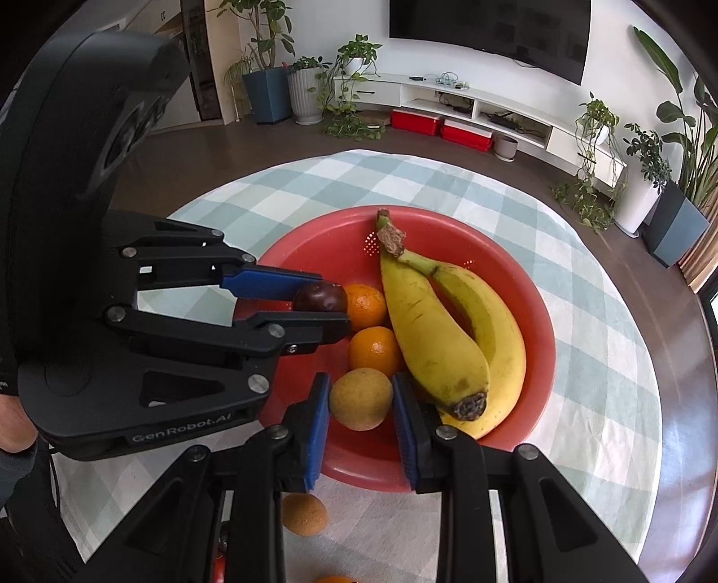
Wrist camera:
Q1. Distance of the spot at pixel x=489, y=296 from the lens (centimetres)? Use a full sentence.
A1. Measured from the camera, the spot at pixel x=489, y=296 is 16.5 centimeters away.

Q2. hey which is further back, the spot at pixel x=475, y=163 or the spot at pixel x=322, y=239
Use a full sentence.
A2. Comparing the spot at pixel x=475, y=163 with the spot at pixel x=322, y=239, the object at greater depth is the spot at pixel x=475, y=163.

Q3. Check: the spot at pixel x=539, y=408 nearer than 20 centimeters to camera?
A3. yes

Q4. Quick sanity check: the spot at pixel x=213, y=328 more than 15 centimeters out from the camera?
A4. no

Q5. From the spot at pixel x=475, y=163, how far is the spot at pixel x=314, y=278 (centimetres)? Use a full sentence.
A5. Going straight from the spot at pixel x=475, y=163 to the spot at pixel x=314, y=278 covers 169.9 centimeters.

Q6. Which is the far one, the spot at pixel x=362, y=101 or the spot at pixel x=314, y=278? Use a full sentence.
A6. From the camera's viewpoint, the farther of the spot at pixel x=362, y=101 and the spot at pixel x=314, y=278 is the spot at pixel x=362, y=101.

